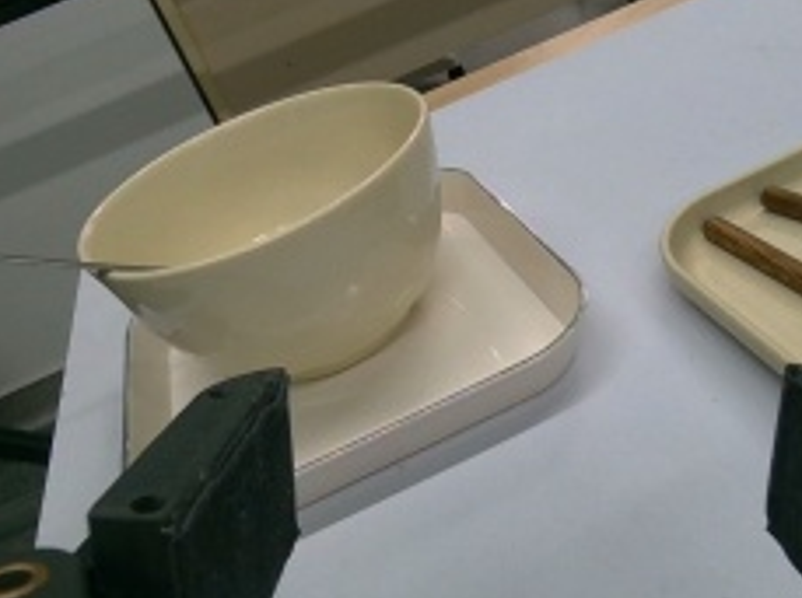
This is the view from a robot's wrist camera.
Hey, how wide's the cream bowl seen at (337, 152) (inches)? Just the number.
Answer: 3.9
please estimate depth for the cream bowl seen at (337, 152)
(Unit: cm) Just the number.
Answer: 29.3
